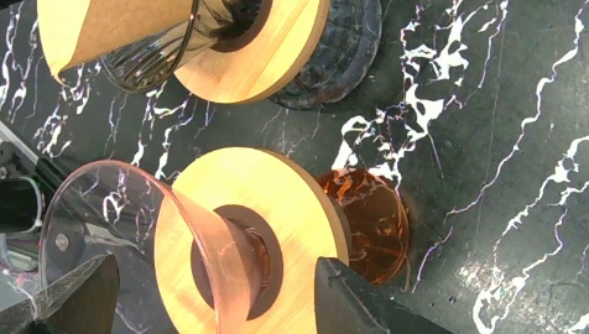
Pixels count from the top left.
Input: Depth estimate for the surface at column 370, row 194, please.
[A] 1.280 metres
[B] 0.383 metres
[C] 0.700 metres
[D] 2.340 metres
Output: [B]
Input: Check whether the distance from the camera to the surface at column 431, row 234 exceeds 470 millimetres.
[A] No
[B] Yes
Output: [A]
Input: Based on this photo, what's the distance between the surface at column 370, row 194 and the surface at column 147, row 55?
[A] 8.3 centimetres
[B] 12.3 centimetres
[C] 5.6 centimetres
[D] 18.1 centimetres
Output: [D]
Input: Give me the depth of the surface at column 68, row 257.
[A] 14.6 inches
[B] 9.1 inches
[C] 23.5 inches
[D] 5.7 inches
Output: [B]
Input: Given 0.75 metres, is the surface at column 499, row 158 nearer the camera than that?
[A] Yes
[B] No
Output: [A]
